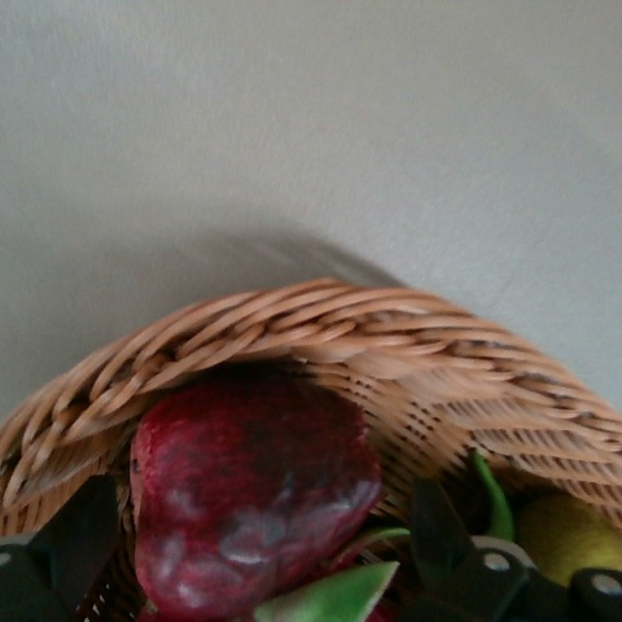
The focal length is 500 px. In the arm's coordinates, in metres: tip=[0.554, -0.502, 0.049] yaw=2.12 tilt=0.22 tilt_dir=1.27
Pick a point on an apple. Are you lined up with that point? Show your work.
Apple: at (248, 493)
Spot straight below the gripper: (264, 506)
Offset right in the picture ~ -0.005 m
Offset up in the picture ~ 0.020 m
Picture right, in the arm's axes = (cos(yaw), sin(yaw)) = (cos(2.12), sin(2.12)) = (-0.522, 0.853)
Picture up, in the arm's axes = (-sin(yaw), cos(yaw)) = (-0.853, -0.522)
Move = offset right * picture right + offset up * picture up = -0.005 * (-0.522, 0.853) + 0.020 * (-0.853, -0.522) = (-0.014, -0.015) m
New position = tip + move = (0.554, -0.502) + (-0.014, -0.015) = (0.540, -0.517) m
Length of the move = sqrt((-0.014)**2 + (-0.015)**2) = 0.021 m
Lined up (within 0.02 m)? 0.021 >= 0.02, so no
